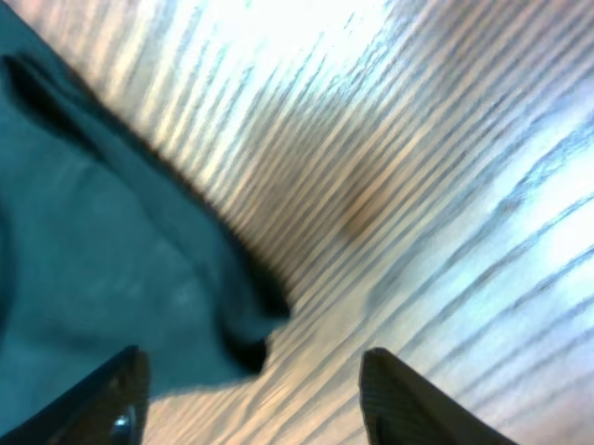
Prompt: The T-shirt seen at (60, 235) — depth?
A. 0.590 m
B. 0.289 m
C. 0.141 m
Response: C

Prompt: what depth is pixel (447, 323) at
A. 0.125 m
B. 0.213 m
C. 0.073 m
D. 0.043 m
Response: A

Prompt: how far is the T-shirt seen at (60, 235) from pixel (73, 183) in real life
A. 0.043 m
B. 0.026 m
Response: B

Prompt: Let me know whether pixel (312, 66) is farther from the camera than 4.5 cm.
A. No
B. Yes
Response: B

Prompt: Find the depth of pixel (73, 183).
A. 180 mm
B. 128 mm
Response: B

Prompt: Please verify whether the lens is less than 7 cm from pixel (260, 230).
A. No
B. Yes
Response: A

